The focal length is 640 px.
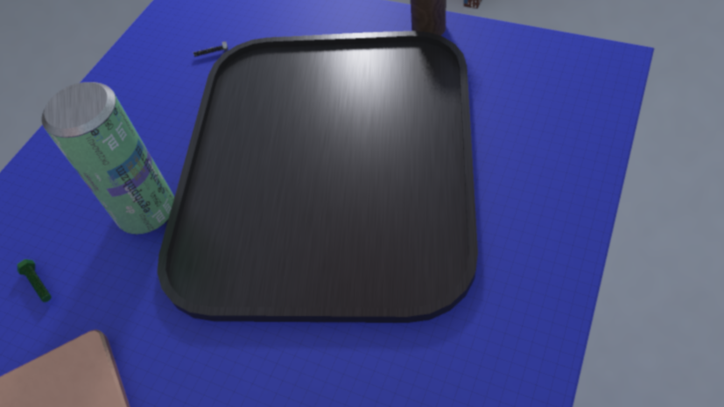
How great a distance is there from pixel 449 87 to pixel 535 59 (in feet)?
0.30

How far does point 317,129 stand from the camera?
0.59 meters

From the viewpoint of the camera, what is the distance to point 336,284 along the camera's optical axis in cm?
49.4

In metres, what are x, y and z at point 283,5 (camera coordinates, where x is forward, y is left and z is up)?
(0.706, 0.088, 0.220)

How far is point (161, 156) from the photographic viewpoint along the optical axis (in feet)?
1.95

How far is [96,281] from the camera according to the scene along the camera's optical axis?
522 mm

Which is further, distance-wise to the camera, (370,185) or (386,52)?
(386,52)

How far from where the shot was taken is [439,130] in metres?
0.57

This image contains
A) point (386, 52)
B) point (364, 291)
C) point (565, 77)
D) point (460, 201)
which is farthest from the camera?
point (386, 52)

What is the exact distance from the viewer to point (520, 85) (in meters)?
0.60

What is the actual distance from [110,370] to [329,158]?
9.71 inches

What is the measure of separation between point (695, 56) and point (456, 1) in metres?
0.75

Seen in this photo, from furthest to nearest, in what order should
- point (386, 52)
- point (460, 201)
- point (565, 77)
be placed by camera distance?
point (386, 52)
point (565, 77)
point (460, 201)

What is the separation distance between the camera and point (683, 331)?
1.40 metres

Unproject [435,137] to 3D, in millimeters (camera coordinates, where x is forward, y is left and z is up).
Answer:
(570, -66, 59)

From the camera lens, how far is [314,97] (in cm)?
61.4

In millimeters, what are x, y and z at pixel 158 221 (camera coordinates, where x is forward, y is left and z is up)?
(537, 171, -15)

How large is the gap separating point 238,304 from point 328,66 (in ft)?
0.87

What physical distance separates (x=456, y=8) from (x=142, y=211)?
1.78m

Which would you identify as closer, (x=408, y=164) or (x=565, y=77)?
(x=408, y=164)

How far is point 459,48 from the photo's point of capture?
24.47 inches

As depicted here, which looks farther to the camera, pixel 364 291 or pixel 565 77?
pixel 565 77

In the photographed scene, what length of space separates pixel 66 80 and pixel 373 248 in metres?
1.91
